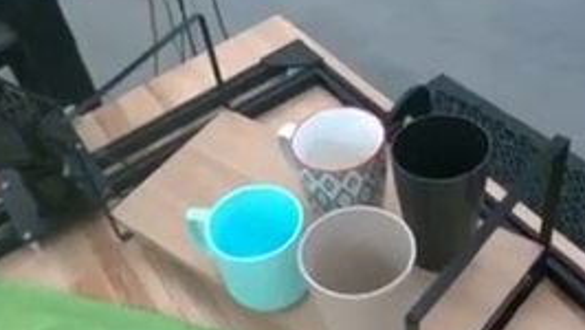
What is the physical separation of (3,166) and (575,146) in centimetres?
158.4

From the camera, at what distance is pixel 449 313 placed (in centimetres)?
63.1

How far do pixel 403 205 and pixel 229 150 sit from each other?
27.6cm

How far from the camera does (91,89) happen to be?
1.238m

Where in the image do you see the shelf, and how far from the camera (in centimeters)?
[495,322], 63.7 centimeters

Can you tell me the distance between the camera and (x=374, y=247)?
1.895 ft

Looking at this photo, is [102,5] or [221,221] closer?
[221,221]

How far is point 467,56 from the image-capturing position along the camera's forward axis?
2.301 m

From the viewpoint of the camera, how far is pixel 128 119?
0.981 meters

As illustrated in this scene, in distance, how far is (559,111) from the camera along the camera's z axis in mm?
2061

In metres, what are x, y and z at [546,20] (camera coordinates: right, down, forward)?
(0.765, -0.432, 2.358)

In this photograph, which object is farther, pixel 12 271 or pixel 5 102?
pixel 12 271

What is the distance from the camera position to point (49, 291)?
2.542 ft

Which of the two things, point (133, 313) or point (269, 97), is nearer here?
point (133, 313)

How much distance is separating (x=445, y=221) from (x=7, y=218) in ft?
1.797

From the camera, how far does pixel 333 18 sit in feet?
8.437

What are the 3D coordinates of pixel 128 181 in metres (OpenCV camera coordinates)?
(-0.204, 0.020, 0.873)

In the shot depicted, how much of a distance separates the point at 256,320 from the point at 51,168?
0.315 meters
